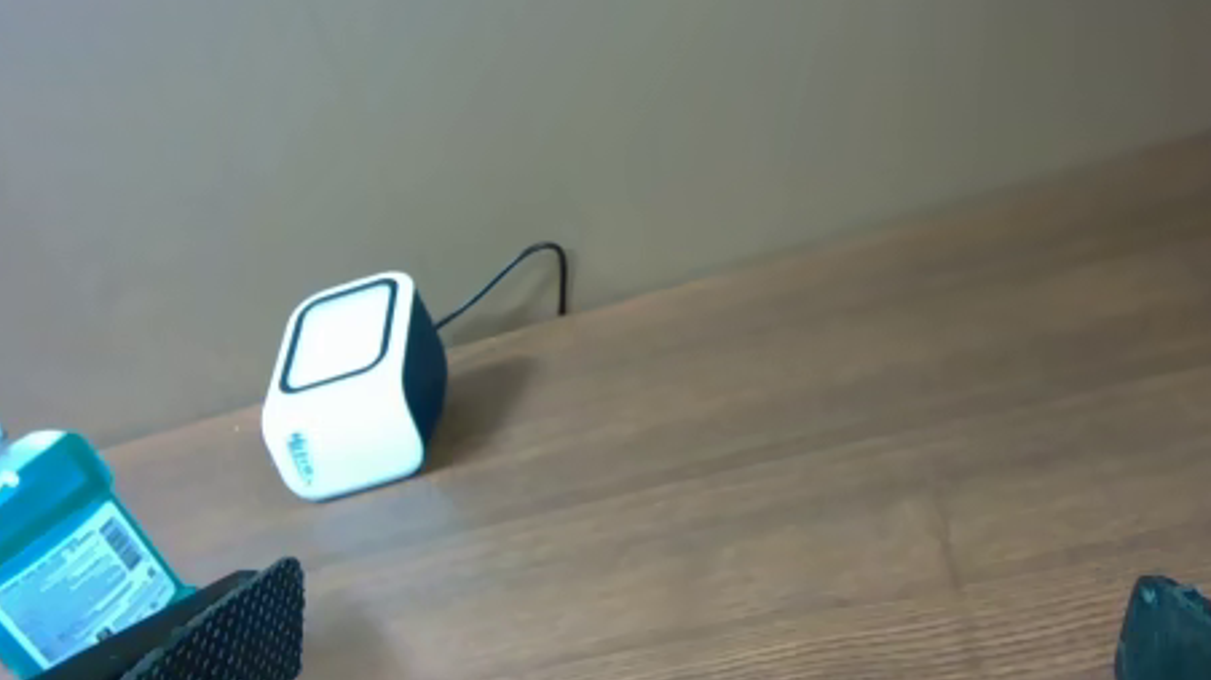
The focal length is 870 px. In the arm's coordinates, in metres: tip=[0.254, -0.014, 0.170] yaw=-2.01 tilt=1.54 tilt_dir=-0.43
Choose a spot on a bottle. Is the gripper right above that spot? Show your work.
Bottle: at (22, 550)
Where the gripper would land: below the picture
Error right in the picture ≈ -0.311 m
Error up in the picture ≈ 0.192 m
Picture right, in the arm's axes = (cos(yaw), sin(yaw)) = (cos(-2.01), sin(-2.01)) = (-0.425, -0.905)
Picture up, in the arm's axes = (-sin(yaw), cos(yaw)) = (0.905, -0.425)
Move = error right * picture right + error up * picture up = -0.311 * (-0.425, -0.905) + 0.192 * (0.905, -0.425) = (0.306, 0.200) m
New position = tip + move = (0.254, -0.014) + (0.306, 0.200) = (0.560, 0.186) m
Distance to move = sqrt(0.306^2 + 0.200^2) = 0.366 m
Lined up (within 0.02 m)? 0.366 >= 0.02, so no
